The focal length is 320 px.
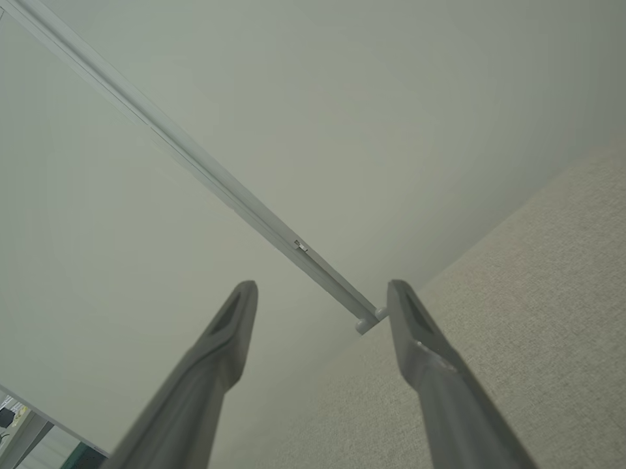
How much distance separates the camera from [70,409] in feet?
3.21

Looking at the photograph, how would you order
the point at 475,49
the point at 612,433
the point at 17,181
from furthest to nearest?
1. the point at 17,181
2. the point at 475,49
3. the point at 612,433

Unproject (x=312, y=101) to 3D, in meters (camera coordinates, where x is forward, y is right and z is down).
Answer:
(0.646, -0.002, -0.256)

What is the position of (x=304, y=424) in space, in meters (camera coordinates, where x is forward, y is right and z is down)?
(0.409, -0.012, 0.254)

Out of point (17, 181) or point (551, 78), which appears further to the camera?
point (17, 181)

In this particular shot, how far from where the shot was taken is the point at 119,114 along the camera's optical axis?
0.69 m

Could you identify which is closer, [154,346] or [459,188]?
[459,188]

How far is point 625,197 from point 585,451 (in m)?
0.25

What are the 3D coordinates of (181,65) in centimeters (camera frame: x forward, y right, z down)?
(64.5, -25.4, -32.6)

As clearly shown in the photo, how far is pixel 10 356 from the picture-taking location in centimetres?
92.7

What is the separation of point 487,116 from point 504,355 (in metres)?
0.52

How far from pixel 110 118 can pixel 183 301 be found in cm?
44.9

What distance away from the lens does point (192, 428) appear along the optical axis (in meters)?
0.06

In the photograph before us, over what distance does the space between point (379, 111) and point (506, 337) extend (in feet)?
1.63

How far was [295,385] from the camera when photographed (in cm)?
88.1

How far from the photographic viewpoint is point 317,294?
79.3 cm

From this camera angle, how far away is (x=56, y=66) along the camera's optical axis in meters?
0.67

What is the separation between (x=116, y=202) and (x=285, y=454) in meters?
0.66

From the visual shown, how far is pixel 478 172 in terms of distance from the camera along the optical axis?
0.66 m

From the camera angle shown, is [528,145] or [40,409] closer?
[528,145]

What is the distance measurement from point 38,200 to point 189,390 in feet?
3.12

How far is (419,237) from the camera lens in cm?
71.2

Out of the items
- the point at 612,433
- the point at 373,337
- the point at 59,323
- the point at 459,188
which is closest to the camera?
the point at 612,433
